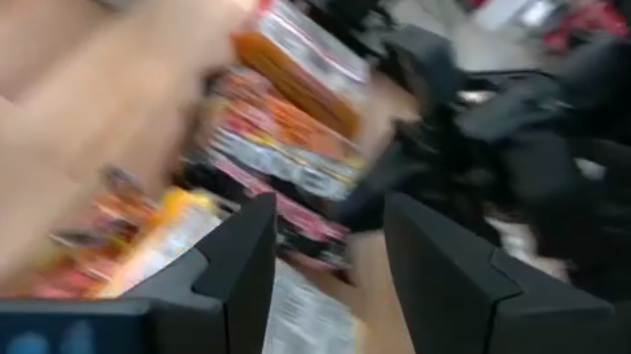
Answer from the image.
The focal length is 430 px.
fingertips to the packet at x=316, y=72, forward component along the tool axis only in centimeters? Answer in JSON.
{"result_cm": 26.9}
